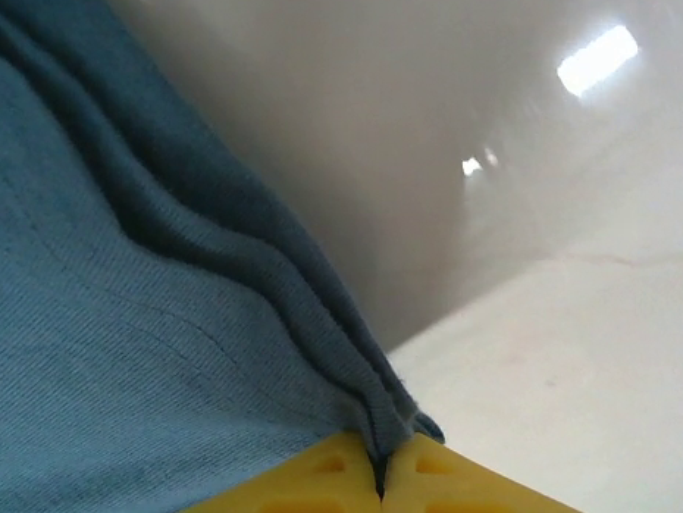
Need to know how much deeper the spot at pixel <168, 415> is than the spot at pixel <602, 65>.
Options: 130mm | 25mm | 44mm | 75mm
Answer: 25mm
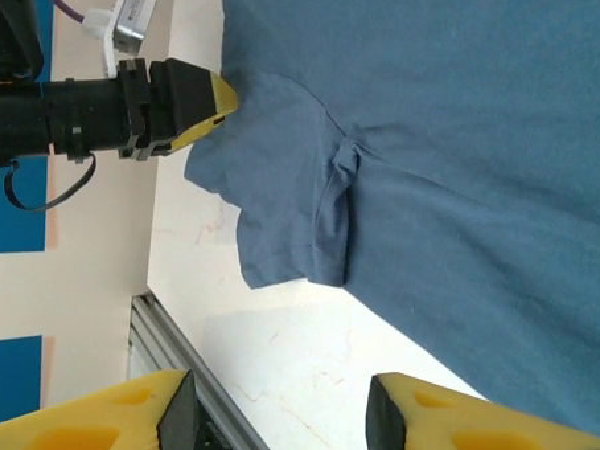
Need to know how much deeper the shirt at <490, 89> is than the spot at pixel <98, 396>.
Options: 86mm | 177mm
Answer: 177mm
